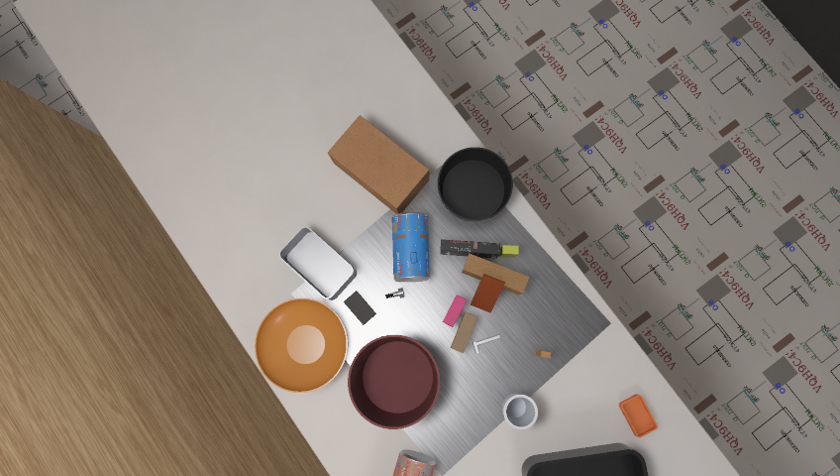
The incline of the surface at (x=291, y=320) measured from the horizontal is 23°.
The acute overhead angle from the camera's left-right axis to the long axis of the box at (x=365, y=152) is 39°.
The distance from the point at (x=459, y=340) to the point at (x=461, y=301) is 69 millimeters.
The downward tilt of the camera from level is 81°.
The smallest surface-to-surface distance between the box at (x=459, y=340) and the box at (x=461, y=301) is 7 millimeters.
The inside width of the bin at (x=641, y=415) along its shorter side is 36 millimeters.
